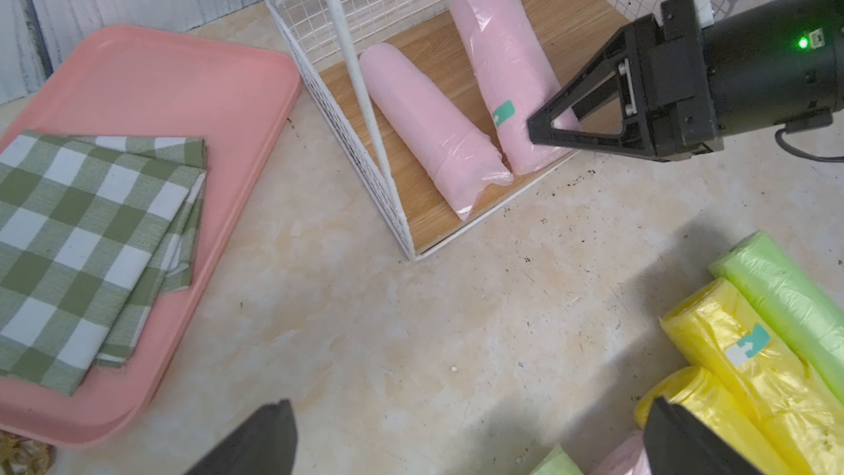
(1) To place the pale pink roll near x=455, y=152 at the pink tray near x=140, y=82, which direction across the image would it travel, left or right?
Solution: left
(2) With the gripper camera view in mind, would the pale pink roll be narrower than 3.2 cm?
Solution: no
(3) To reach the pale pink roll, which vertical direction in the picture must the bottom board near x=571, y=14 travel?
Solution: down
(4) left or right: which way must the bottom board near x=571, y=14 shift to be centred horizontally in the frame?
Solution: left
